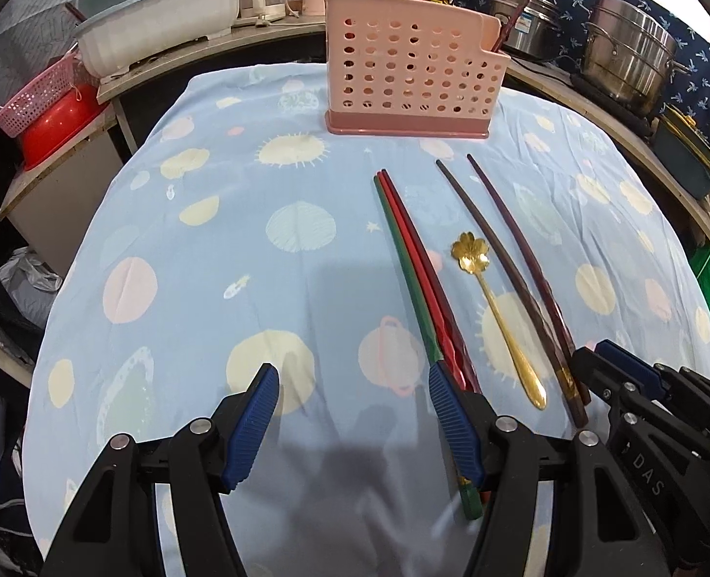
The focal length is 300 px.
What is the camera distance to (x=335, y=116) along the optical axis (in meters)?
0.260

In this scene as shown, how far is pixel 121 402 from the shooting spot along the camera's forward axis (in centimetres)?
11.9

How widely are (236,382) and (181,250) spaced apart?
0.342 ft

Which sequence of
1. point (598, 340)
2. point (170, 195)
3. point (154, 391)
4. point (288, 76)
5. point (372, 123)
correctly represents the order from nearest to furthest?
point (154, 391) < point (598, 340) < point (170, 195) < point (372, 123) < point (288, 76)

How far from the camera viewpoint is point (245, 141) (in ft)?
0.845

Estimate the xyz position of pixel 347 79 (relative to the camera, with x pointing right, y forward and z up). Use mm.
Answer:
(-6, 227, 191)

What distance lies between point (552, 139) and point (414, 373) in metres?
0.380

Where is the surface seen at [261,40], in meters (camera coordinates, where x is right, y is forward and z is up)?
(-0.196, 0.447, 0.525)

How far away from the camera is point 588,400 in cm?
13.1

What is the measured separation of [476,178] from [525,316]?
137 mm

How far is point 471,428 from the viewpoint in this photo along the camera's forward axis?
0.076m

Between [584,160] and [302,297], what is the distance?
40.7 cm

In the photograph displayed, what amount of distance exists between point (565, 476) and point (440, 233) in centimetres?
16.9

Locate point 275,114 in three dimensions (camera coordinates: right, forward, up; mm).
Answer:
(-91, 293, 200)

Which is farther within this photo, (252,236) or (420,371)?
(252,236)

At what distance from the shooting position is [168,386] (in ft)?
0.425

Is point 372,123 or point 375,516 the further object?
point 372,123

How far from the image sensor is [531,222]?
21.4 cm

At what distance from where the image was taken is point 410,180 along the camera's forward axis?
231mm

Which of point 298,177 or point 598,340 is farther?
point 298,177

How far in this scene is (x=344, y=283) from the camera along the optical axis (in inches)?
6.86

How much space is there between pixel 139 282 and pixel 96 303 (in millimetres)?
41

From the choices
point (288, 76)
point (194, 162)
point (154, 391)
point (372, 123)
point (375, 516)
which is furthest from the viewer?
point (288, 76)
